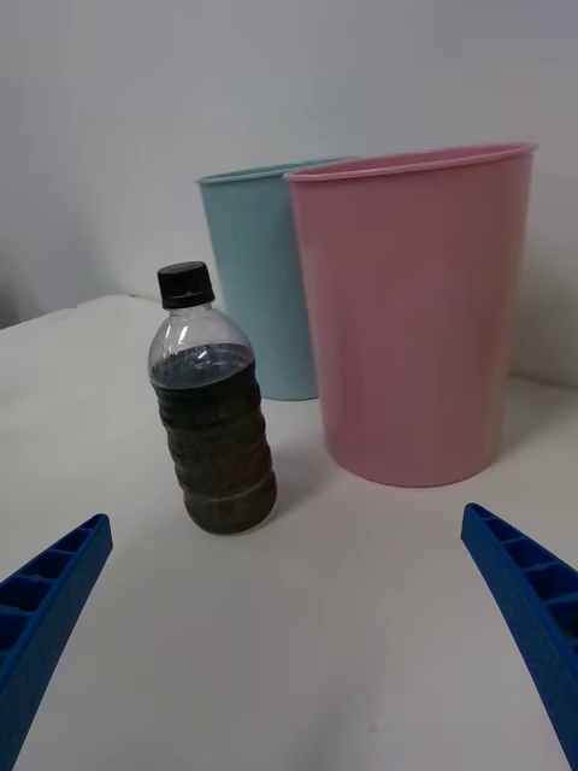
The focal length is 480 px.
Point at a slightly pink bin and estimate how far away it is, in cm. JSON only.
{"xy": [412, 293], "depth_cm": 28.4}
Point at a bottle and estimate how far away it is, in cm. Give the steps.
Location: (205, 383)
Edge pixels: (159, 406), (259, 389)
Size in pixels = √((259 − 159)² + (406 − 389)²) = 101 px
Actual size ≈ 6.4 cm
Depth = focal length × actual size ÷ size in pixels = 480 × 6.4 ÷ 101 = 30.4 cm
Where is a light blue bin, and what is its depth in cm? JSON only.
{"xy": [252, 231], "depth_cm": 41.9}
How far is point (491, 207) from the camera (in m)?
0.262
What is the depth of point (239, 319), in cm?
48.2
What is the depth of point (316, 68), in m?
0.497
